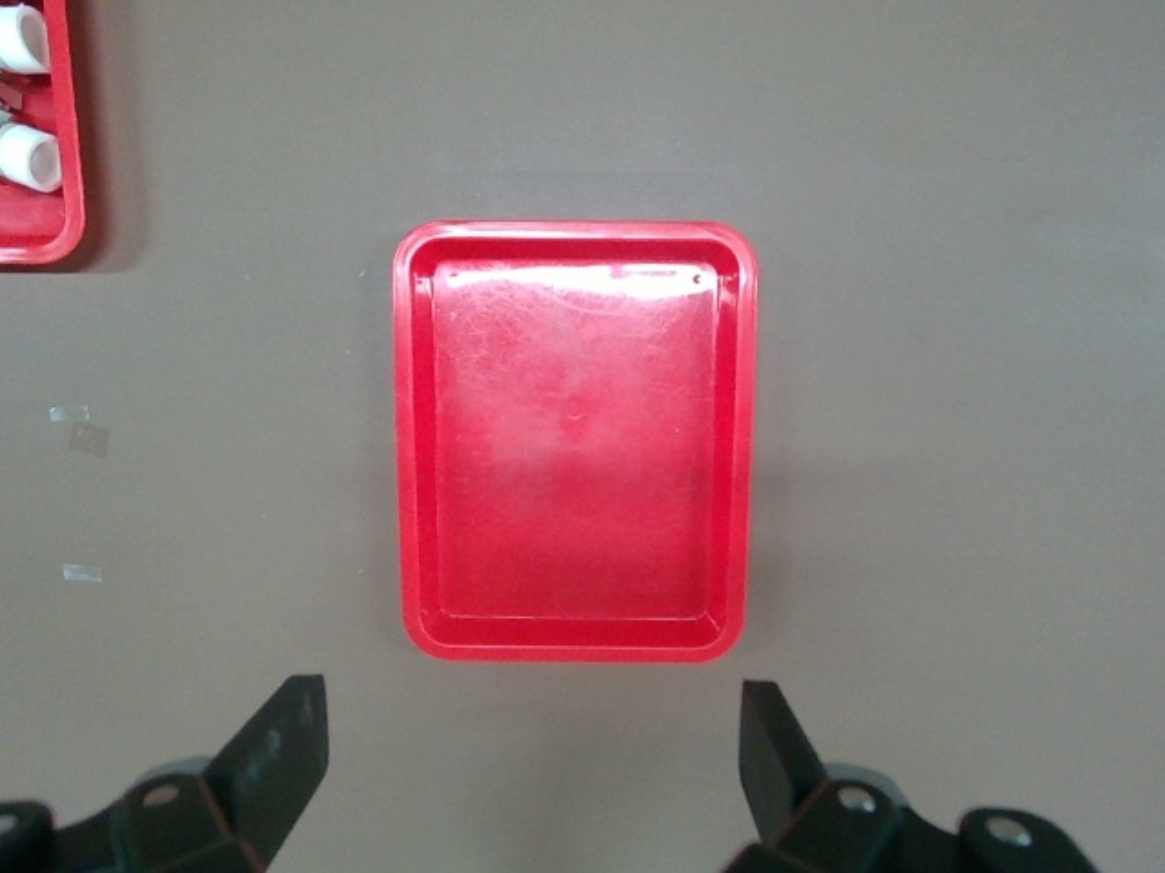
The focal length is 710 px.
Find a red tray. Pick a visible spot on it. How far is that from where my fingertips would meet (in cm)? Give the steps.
Where the fingertips would meet: pixel (540, 695), depth ≈ 16.4 cm
Red tray: pixel (576, 359), depth ≈ 54.5 cm
Ahead = object depth − fingertip depth = 54.5 − 16.4 = 38.1 cm
Right of the fingertips ≈ 0.2 cm
Down from the fingertips ≈ -12.2 cm
Distance = √(ahead² + right² + down²) = √(38.1² + 0.2² + (-12.2)²) = 40.0 cm
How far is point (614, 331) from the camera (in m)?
0.541
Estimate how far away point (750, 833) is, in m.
0.599
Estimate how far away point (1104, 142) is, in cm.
52.1
